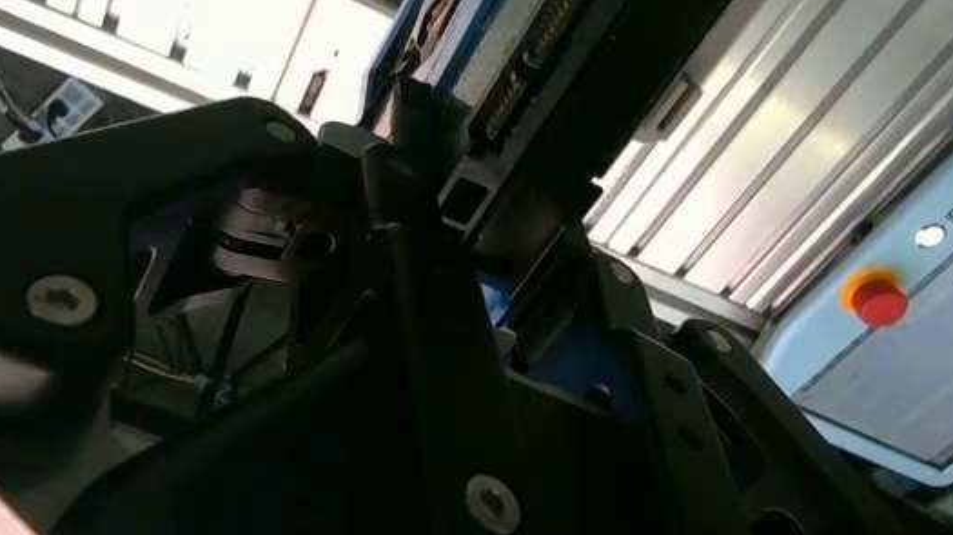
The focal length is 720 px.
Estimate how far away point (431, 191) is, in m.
0.117
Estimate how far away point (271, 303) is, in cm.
154.6
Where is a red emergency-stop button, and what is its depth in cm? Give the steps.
Location: (881, 301)
Endpoints: (863, 284), (896, 323)
Size in the image = √((896 - 863)² + (323 - 284)²) = 51 px
Actual size ≈ 3.1 cm
Distance = focal length × actual size / size in the image = 720 × 3.1 / 51 = 43.8 cm
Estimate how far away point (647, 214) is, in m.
0.478
